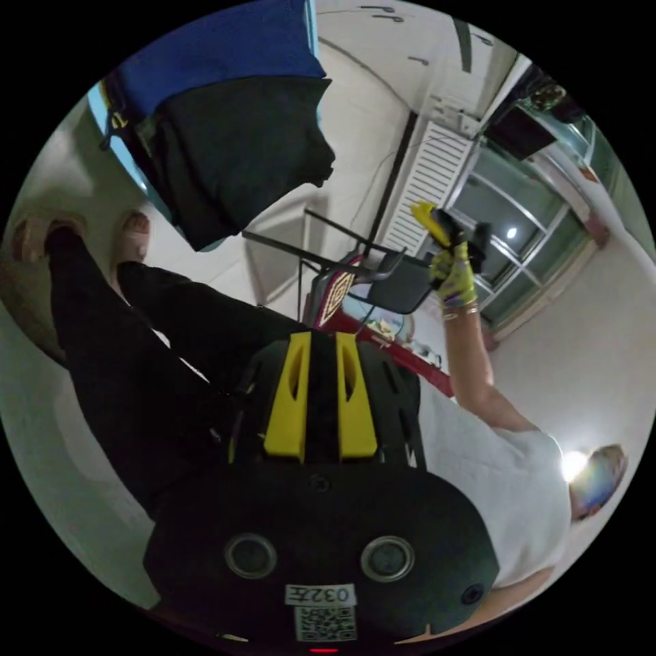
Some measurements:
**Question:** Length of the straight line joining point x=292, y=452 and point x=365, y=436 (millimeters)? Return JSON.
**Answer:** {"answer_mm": 28}

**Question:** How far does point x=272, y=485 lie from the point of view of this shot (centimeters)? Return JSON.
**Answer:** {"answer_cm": 4.4}

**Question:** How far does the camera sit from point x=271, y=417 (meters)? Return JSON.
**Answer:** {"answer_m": 0.070}

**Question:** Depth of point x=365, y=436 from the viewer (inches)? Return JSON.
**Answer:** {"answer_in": 2.6}

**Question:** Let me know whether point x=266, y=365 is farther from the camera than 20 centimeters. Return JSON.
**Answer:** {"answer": false}

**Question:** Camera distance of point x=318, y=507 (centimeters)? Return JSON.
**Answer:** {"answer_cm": 4.0}

